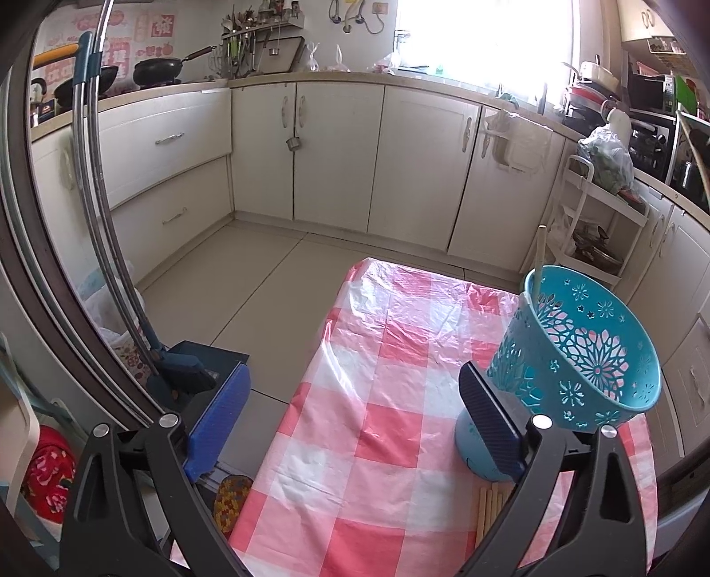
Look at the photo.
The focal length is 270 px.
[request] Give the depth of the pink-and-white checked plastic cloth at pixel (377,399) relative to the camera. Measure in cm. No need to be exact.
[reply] 24
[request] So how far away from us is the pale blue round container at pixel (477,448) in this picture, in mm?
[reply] 176
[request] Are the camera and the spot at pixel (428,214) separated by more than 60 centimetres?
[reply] Yes.
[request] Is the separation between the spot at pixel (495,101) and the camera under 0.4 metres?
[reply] No.
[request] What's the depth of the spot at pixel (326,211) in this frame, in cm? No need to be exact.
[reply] 123
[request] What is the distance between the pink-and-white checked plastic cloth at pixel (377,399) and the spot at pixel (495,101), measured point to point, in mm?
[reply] 1059
